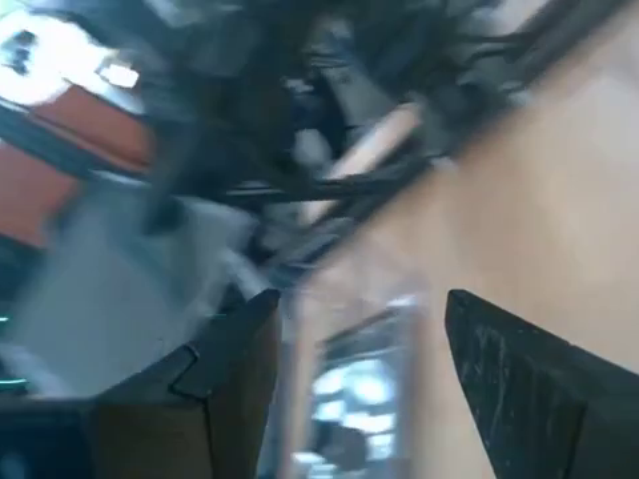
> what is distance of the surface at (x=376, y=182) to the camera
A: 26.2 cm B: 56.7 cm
B
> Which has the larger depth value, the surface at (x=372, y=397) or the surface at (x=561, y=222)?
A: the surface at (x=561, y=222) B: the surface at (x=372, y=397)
B
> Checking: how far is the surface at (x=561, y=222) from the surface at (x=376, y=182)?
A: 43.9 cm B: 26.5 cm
B
